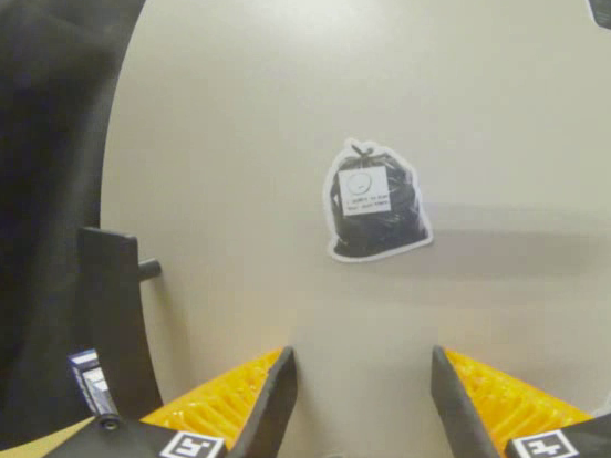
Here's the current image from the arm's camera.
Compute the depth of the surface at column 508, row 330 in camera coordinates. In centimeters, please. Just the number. 12.9
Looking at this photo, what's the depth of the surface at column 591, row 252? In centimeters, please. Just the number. 11.9
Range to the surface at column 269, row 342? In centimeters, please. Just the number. 15.3
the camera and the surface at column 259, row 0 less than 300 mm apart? Yep.
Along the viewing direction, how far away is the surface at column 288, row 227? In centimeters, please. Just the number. 14.8
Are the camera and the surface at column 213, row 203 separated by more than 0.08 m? Yep.
